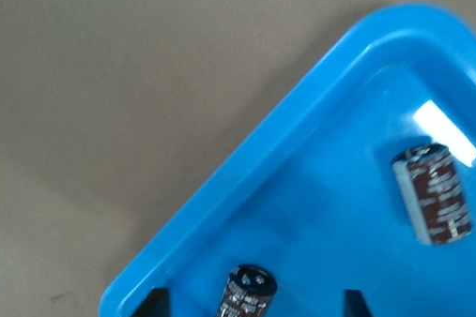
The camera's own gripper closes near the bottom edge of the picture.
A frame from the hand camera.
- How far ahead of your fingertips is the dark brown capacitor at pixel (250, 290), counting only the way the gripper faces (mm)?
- ~42 millimeters.
